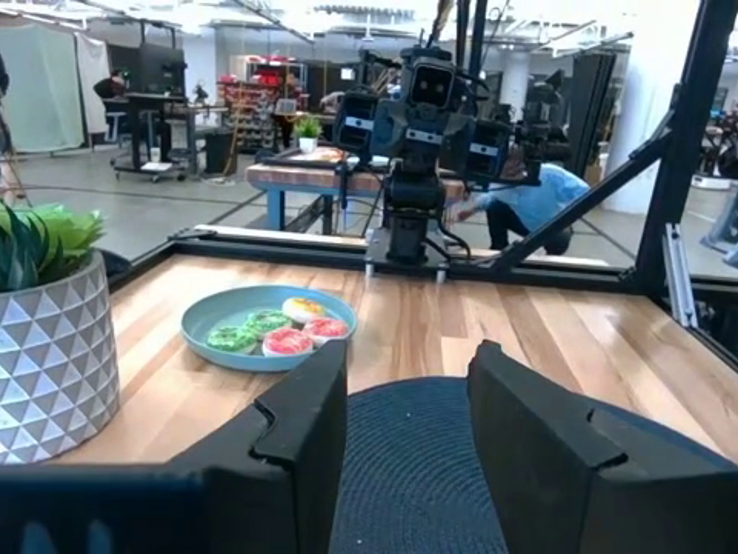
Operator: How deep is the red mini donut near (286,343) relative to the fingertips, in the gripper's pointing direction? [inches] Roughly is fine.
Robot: 14 in
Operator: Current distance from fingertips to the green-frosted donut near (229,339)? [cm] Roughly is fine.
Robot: 42 cm
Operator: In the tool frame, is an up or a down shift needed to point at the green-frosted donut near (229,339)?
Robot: down
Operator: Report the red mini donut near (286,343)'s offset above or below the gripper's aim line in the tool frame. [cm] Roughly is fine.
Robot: down by 17 cm
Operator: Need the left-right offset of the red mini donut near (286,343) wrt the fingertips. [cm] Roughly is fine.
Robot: left by 9 cm
